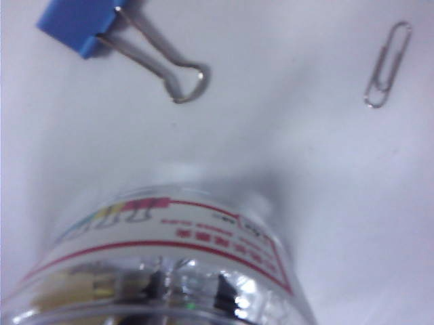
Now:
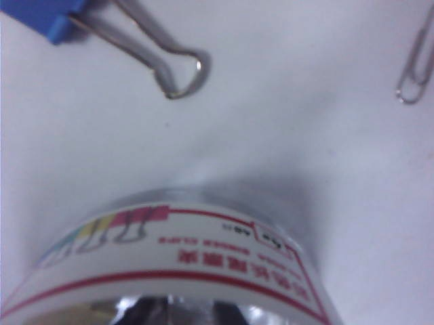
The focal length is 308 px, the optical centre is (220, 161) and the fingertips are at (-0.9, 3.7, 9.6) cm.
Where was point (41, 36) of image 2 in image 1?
[75, 52]
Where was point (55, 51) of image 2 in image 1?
[84, 64]
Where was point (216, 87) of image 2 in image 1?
[215, 94]
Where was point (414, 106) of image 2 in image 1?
[380, 109]
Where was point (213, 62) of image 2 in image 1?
[213, 73]
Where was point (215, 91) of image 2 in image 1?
[214, 97]
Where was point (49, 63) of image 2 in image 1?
[79, 74]
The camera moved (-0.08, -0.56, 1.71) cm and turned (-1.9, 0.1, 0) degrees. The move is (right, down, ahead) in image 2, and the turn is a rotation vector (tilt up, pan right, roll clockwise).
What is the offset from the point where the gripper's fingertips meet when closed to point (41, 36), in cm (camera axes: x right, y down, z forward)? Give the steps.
In image 1: (75, 52)
Lens distortion: small
Corrected for the turn = (75, 52) rotated by (1.9, -0.1, 0) degrees = (73, 40)
Disparity in x = 73 - 41 = 32 px
Pixels from centre = 73 - 220 = -147 px
Depth = (focal length * move right - pixels from centre * move ahead) / disparity = (308 * (-0.08) - (-147) * 1.71) / 32 = (-24.64 - (-251.37)) / 32 = 226.73 / 32 = 7.1 cm
Right of the camera = (x - centre x) * depth / focal length = (41 - 220) * 7.1 / 308 = -4.1 cm
Down from the camera = (y - centre y) * depth / focal length = (36 - 161) * 7.1 / 308 = -2.9 cm
From the fingertips = (right, down, depth) - fingertips = (-4.1, -2.9, 7.1) - (-0.9, 3.7, 9.6) = (-3.2, -6.6, -2.5) cm
Between the fingers? no
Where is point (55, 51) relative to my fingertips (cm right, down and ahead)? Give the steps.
In image 1: (84, 64)
Lens distortion: small
Corrected for the turn = (84, 64) rotated by (1.9, -0.1, 0) degrees = (82, 53)
Disparity in x = 82 - 55 = 27 px
Pixels from centre = 82 - 220 = -138 px
Depth = (focal length * move right - pixels from centre * move ahead) / disparity = (308 * (-0.08) - (-138) * 1.71) / 27 = (-24.64 - (-235.98)) / 27 = 211.34 / 27 = 7.8 cm
Right of the camera = (x - centre x) * depth / focal length = (55 - 220) * 7.8 / 308 = -4.2 cm
Down from the camera = (y - centre y) * depth / focal length = (51 - 161) * 7.8 / 308 = -2.8 cm
From the fingertips = (right, down, depth) - fingertips = (-4.2, -2.8, 7.8) - (-0.9, 3.7, 9.6) = (-3.3, -6.5, -1.8) cm
Between the fingers? no
